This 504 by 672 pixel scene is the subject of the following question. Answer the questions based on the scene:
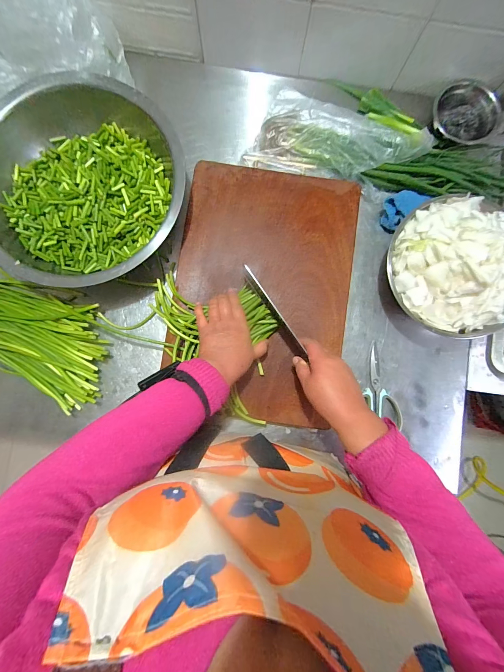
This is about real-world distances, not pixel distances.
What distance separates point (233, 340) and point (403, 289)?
31.3 centimetres

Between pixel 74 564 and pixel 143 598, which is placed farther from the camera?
pixel 74 564

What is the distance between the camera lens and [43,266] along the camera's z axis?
0.539 meters

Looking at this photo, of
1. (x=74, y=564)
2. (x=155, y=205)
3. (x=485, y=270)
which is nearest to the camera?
(x=74, y=564)

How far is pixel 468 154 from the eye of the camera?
61.0 centimetres

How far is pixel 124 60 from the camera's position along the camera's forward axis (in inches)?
22.28

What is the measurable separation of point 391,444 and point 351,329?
10.51 inches

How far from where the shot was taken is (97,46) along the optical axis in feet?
1.657

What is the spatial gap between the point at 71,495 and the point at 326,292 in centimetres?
47.4

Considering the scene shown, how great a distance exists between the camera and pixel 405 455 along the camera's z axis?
1.148ft

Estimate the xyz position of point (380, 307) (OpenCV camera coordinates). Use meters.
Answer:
(0.258, -0.057, 0.583)

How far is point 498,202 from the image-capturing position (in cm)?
59.5

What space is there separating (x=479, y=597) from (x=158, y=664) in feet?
0.957

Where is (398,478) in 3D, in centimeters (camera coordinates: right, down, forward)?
(17.0, 16.6, 33.8)

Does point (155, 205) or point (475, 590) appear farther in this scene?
point (155, 205)

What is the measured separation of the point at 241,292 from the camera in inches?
21.34

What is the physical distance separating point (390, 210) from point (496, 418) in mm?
1298

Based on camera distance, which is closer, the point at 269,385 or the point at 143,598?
the point at 143,598

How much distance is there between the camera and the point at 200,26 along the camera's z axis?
545 millimetres

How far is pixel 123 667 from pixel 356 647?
12.4 centimetres

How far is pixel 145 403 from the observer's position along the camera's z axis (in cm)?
34.0

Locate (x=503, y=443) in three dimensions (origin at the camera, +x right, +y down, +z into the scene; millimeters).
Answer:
(1177, 505, 1368)

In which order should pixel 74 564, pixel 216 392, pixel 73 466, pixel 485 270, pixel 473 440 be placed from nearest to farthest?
pixel 74 564 < pixel 73 466 < pixel 216 392 < pixel 485 270 < pixel 473 440
